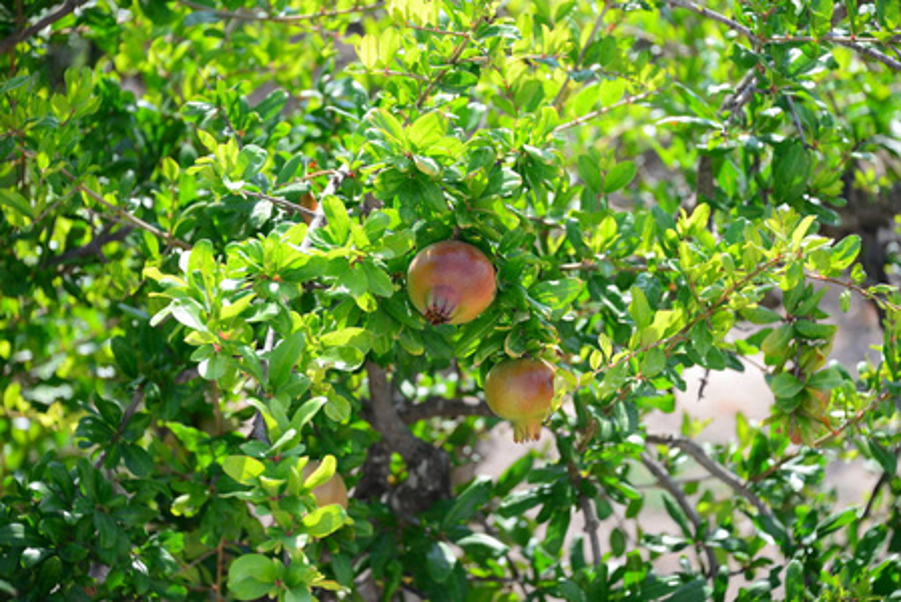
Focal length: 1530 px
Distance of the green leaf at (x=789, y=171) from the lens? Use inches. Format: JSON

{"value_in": 65.2}

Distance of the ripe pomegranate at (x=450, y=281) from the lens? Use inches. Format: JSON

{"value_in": 51.5}

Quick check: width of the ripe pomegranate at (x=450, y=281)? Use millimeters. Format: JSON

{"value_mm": 76}

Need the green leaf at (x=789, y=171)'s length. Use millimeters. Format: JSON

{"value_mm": 63}

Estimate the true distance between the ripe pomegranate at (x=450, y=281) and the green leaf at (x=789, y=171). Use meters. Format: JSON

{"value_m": 0.520}

